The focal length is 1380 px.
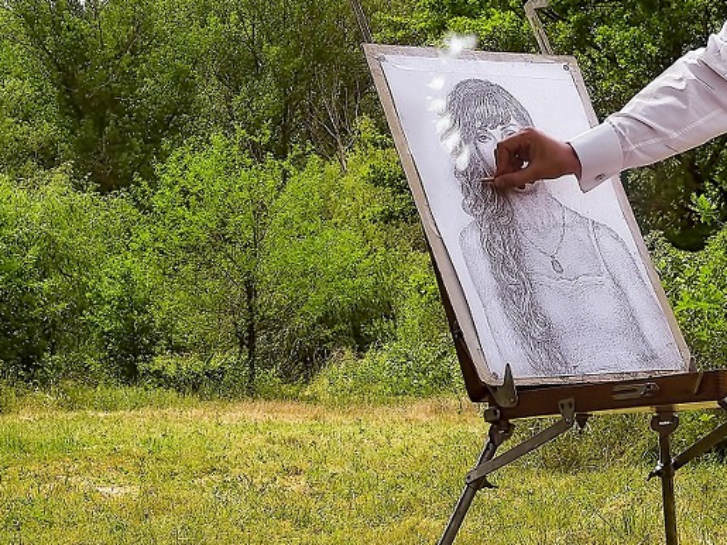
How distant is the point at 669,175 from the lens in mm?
17586

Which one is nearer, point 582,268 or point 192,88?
point 582,268

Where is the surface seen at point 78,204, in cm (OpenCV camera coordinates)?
(-482, -116, 2341)

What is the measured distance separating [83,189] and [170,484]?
20.5m

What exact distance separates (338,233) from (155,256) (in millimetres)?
2693

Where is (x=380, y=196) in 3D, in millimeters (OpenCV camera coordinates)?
(287, -1267, 23113)

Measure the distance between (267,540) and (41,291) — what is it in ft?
45.5

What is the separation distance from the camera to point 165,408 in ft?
51.5

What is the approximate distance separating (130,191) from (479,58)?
27298mm

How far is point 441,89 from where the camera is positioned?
2957mm

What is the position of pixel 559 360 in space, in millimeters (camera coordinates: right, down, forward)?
(393, 177, 2751)

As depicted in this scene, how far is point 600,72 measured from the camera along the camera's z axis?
1665cm

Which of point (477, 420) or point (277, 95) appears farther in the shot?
point (277, 95)

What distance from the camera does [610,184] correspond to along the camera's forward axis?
3129 mm

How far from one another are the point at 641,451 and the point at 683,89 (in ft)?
21.7

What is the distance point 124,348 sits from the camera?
2155 cm

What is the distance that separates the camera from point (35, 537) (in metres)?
7.49

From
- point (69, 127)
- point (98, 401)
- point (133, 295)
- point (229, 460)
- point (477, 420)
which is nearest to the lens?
point (229, 460)

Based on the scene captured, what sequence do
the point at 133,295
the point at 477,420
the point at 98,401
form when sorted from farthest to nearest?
the point at 133,295
the point at 98,401
the point at 477,420

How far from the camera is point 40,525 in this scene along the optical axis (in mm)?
7827

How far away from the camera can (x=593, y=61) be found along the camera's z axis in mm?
16975

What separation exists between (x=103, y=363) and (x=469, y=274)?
18756 mm
